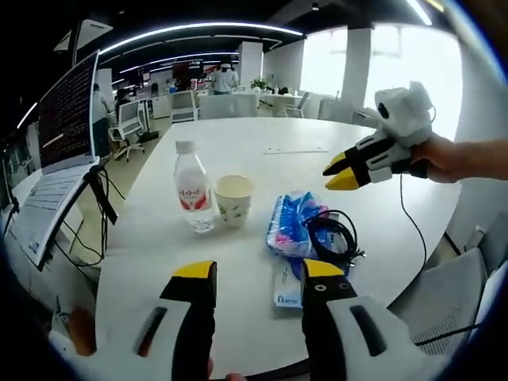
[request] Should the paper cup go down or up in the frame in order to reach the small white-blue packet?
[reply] Down.
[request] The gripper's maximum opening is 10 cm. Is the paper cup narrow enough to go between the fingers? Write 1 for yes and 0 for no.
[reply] 1
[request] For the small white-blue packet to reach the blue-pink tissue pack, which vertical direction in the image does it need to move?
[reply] Up.
